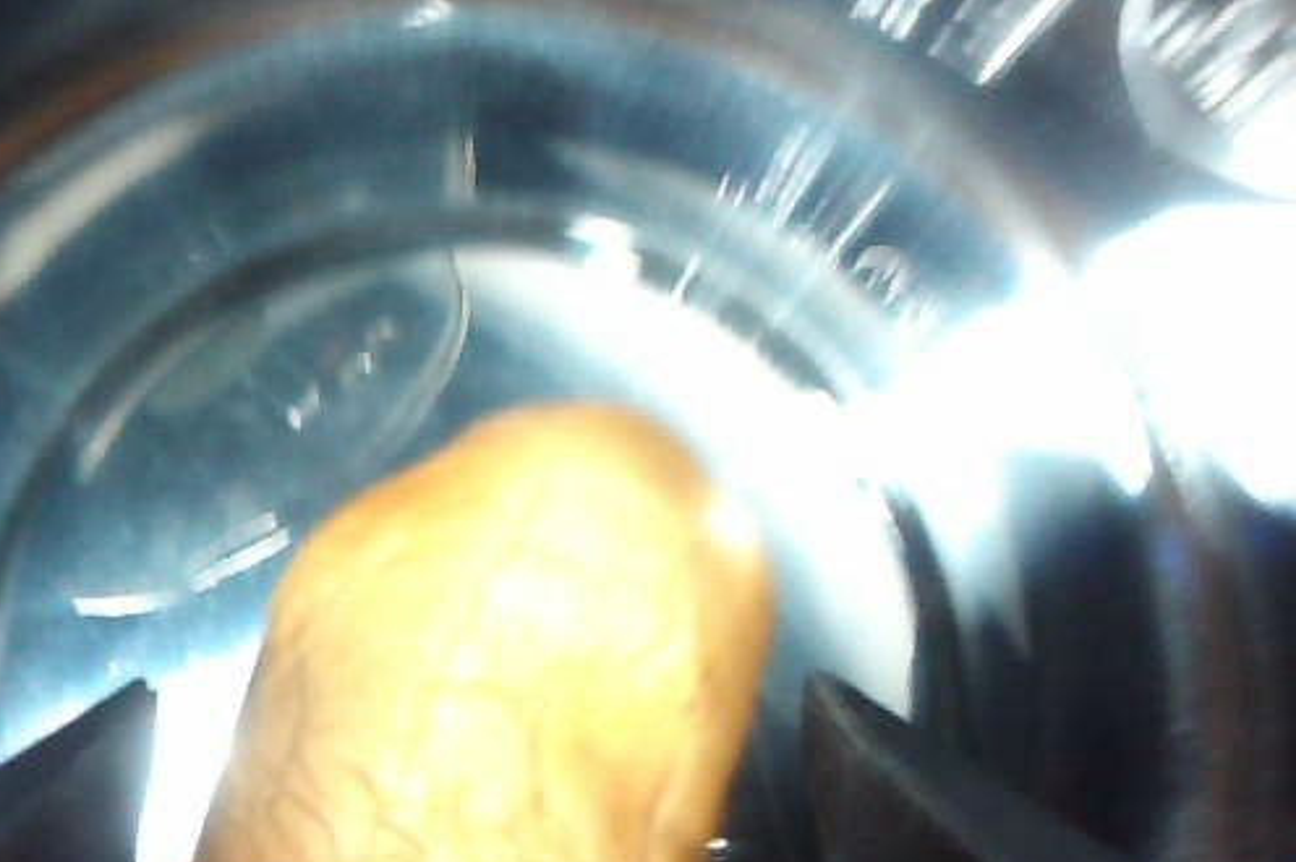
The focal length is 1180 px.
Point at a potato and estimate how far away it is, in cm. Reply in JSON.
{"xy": [469, 808], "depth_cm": 9.5}
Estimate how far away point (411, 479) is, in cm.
10.8
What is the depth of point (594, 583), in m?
0.099
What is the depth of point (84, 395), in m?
0.170
